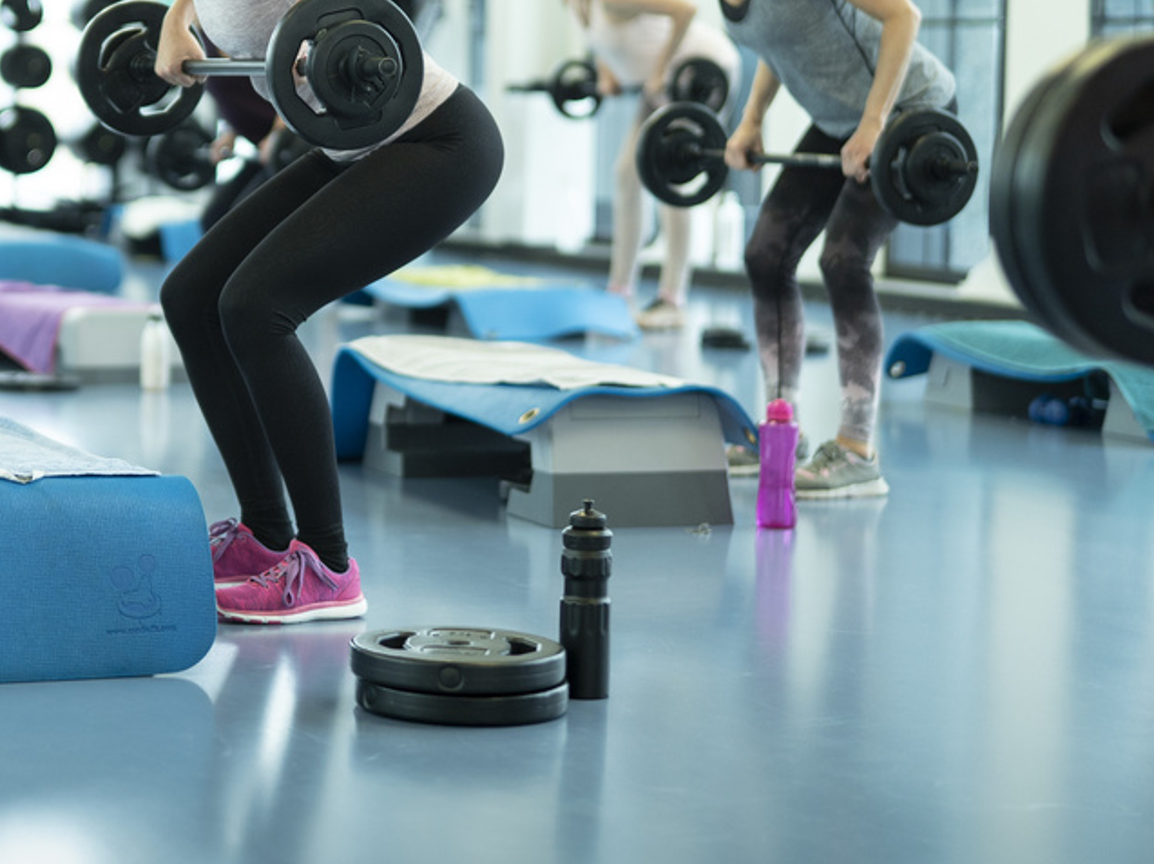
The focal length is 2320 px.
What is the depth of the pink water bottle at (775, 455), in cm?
461.3
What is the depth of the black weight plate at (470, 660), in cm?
306.1
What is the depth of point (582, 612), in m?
3.188
